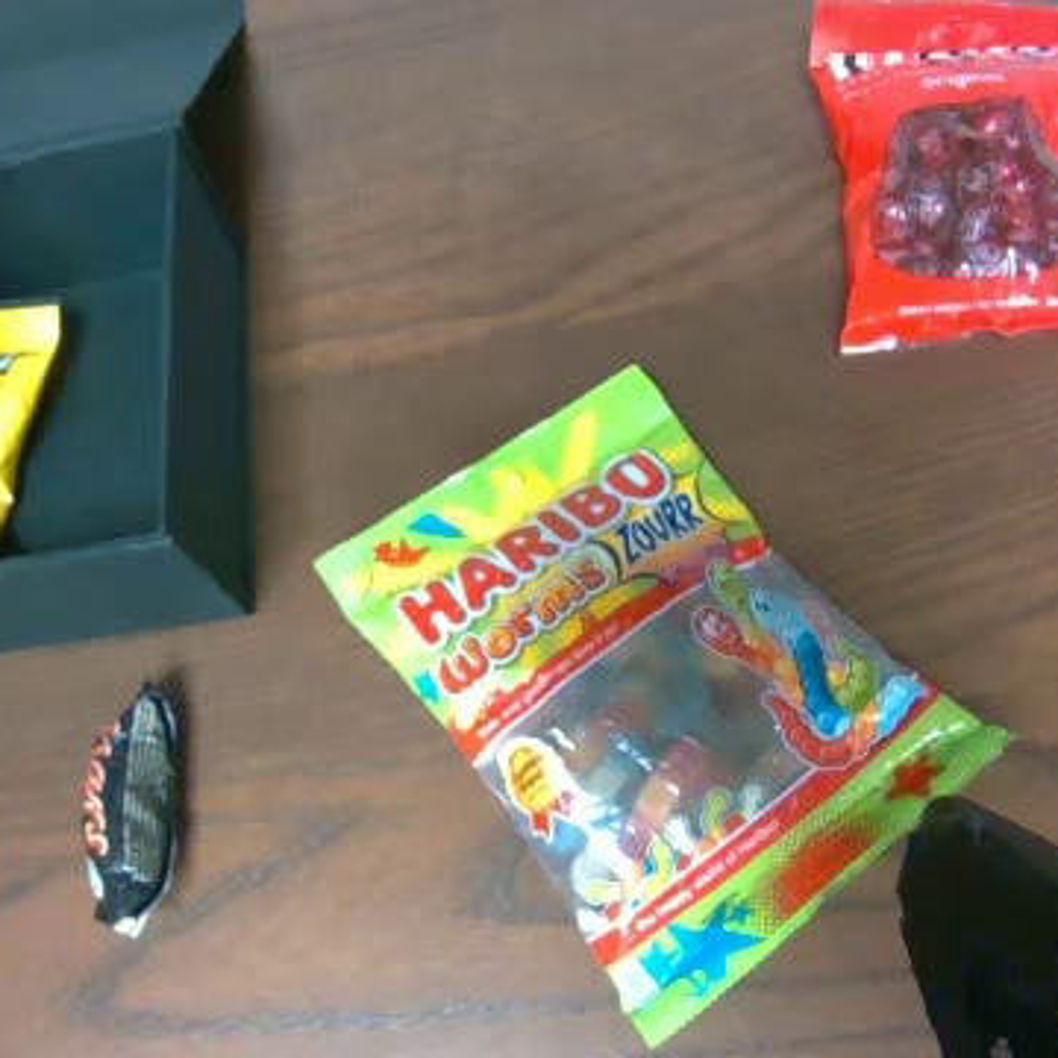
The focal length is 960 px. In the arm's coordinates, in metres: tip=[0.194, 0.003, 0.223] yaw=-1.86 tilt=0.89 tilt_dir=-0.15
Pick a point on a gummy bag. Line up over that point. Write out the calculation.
Gummy bag: pixel (709, 747)
Where the gripper would land: (554, 950)
Offset right in the picture: about 0.052 m
Offset up in the picture: about 0.056 m
Picture right, in the arm's axes = (cos(yaw), sin(yaw)) = (cos(-1.86), sin(-1.86)) = (-0.285, -0.958)
Picture up, in the arm's axes = (-sin(yaw), cos(yaw)) = (0.958, -0.285)
Move = offset right * picture right + offset up * picture up = 0.052 * (-0.285, -0.958) + 0.056 * (0.958, -0.285) = (0.039, -0.066) m
Target = tip + move = (0.194, 0.003) + (0.039, -0.066) = (0.233, -0.063) m
Length of the move = sqrt(0.039^2 + (-0.066)^2) = 0.077 m
Lined up before moving (within 0.02 m)? 0.077 >= 0.02, so no
